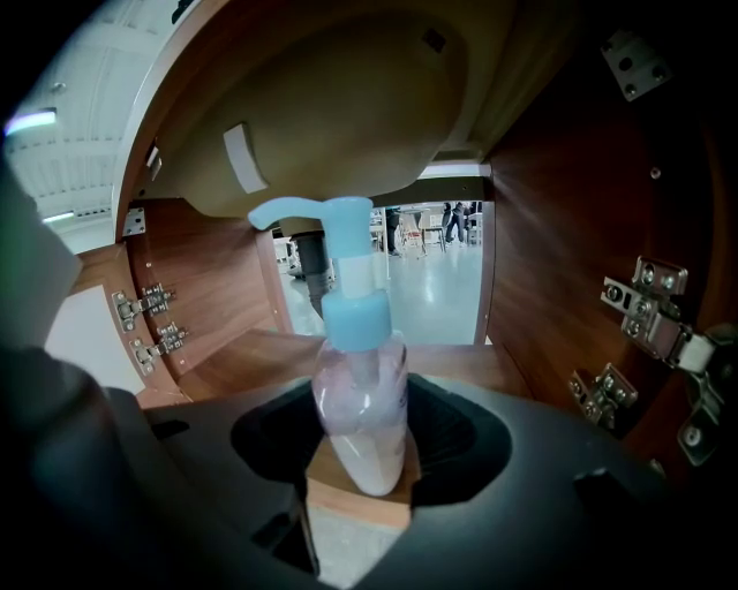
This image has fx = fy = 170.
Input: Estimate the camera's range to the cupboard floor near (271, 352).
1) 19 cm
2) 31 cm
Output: 2) 31 cm
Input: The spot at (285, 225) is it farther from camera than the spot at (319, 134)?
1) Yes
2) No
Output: 1) Yes
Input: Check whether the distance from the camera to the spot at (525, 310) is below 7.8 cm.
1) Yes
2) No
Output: 2) No
